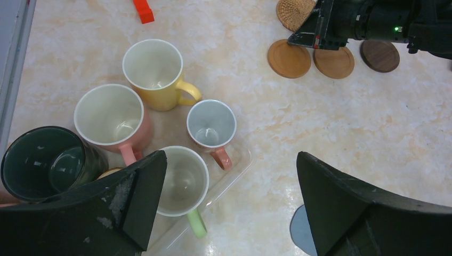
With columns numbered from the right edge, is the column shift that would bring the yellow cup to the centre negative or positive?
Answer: negative
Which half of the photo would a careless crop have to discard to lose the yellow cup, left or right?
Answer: left
